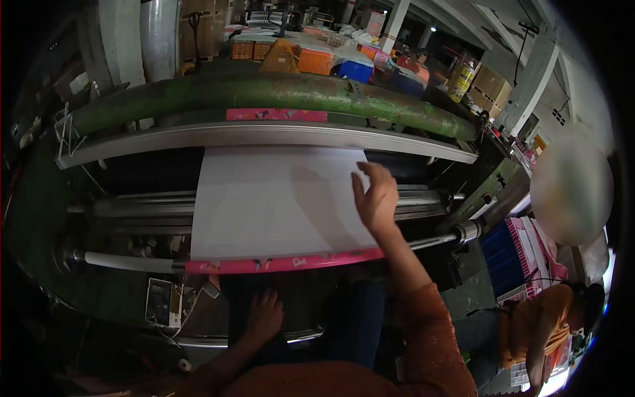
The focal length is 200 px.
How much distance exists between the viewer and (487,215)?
165.9cm

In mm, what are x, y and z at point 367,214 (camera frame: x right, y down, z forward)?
(94, 21, 331)

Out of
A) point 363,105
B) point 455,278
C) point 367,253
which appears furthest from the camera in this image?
point 455,278

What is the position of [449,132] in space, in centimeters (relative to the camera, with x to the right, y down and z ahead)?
(39.5, -19.9, 45.7)

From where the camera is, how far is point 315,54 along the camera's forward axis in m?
2.84

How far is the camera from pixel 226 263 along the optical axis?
33.7cm

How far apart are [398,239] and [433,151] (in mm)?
277

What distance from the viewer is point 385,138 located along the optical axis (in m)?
0.39

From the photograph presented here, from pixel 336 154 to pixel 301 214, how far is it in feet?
0.76

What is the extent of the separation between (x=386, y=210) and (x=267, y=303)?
353 millimetres

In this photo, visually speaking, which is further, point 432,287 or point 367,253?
point 367,253

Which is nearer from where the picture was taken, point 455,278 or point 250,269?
point 250,269

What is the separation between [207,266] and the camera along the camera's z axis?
1.059 ft

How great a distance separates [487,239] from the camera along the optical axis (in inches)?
59.81

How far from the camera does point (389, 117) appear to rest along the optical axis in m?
0.40

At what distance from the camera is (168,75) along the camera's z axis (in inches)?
68.15

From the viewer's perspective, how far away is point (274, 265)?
356 mm

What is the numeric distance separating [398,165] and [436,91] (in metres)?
0.35

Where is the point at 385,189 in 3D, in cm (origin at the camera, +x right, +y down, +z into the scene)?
(12.1, -2.1, 31.8)

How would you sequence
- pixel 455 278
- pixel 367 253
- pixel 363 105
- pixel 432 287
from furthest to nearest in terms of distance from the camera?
pixel 455 278, pixel 367 253, pixel 363 105, pixel 432 287

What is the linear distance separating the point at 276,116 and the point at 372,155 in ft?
1.59

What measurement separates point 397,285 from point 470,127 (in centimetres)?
55.4
